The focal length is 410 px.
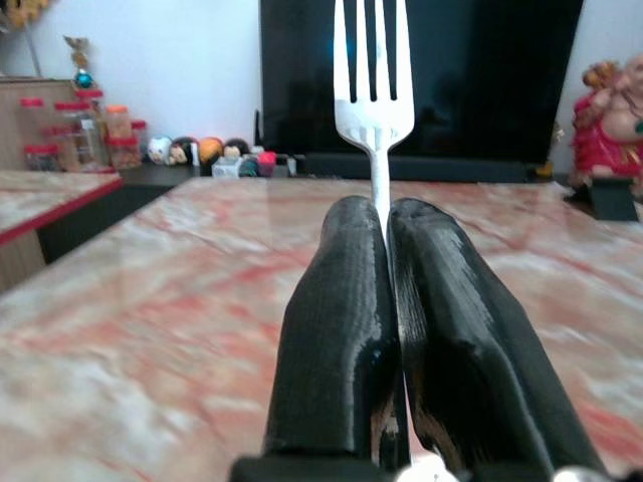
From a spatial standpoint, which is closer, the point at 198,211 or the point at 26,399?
the point at 26,399

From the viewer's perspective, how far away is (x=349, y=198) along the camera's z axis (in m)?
0.096

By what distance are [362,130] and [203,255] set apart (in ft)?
1.396

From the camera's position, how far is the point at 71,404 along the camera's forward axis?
11.09 inches

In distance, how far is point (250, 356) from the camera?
328 mm

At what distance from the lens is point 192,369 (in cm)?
31.4

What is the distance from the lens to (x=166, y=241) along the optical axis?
0.549 m

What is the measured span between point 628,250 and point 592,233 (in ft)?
0.204

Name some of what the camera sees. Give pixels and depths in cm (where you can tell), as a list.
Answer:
- red figurine [613, 130]
- silver fork [374, 123]: 11.7 cm

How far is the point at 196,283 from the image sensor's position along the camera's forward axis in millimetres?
439

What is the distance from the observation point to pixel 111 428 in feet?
0.861

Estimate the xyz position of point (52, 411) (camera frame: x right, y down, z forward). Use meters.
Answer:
(-0.182, 0.118, 0.276)

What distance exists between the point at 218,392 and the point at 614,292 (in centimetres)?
40.5

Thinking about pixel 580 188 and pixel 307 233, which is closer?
pixel 307 233

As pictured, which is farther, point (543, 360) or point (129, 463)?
point (129, 463)

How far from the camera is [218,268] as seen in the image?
1.550ft

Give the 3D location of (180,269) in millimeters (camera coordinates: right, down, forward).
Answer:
(-163, 37, 470)

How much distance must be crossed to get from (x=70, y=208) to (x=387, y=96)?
2.620 feet
